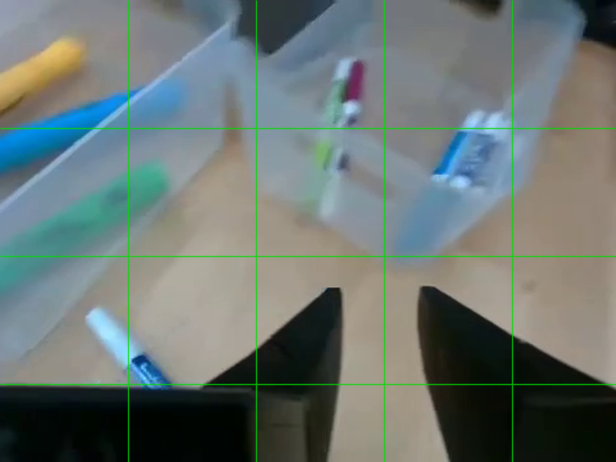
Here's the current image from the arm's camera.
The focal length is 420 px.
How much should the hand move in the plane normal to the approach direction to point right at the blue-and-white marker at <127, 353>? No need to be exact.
The in-plane displacement between the gripper axis and the blue-and-white marker at <127, 353> amounts to 10 cm left and 6 cm down.

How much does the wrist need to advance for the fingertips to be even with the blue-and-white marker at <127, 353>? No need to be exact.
The fingertips would draw even with the blue-and-white marker at <127, 353> after a forward move of 6 cm.

